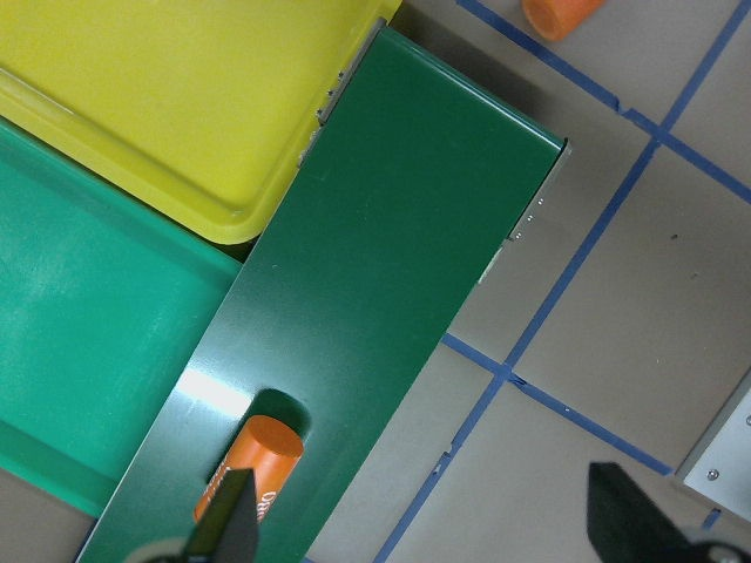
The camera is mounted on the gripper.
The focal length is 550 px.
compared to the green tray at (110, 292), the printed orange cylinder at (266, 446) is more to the right in this shot.
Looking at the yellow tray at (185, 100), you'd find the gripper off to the right in this shot.
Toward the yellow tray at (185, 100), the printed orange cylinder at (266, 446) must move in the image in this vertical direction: up.
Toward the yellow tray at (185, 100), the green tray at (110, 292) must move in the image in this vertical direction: up.
